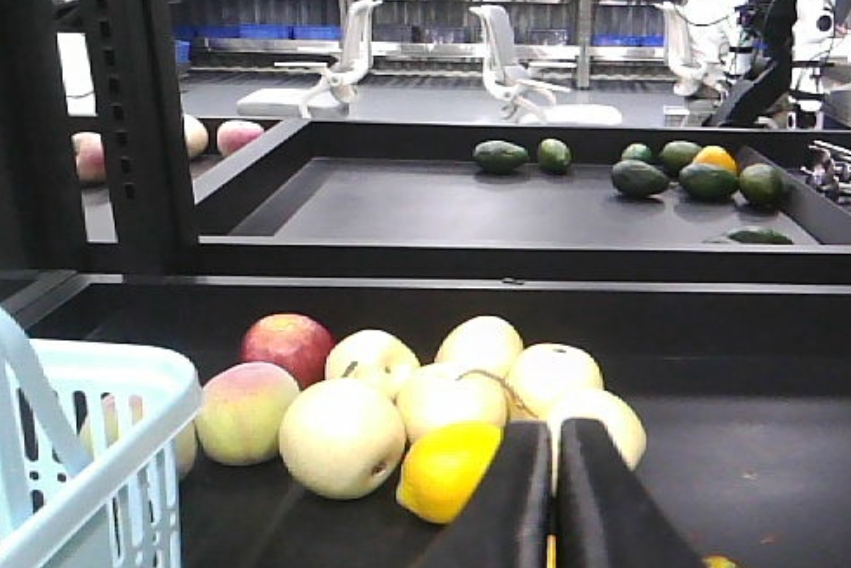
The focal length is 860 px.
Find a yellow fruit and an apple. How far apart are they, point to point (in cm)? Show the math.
Yellow fruit: at (445, 464), depth: about 56.2 cm
Apple: at (341, 435), depth: about 58.3 cm
Offset across the image: about 7.5 cm
Depth offset = 58.3 - 56.2 = 2.1 cm
Distance = sqrt(offset across the image^2 + depth offset^2) = sqrt(7.5^2 + 2.1^2) = 7.8 cm
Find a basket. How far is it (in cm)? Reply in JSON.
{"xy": [87, 530], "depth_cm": 38.4}
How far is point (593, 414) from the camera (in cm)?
59.1
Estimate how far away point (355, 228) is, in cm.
118.1
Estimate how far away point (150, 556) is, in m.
0.45
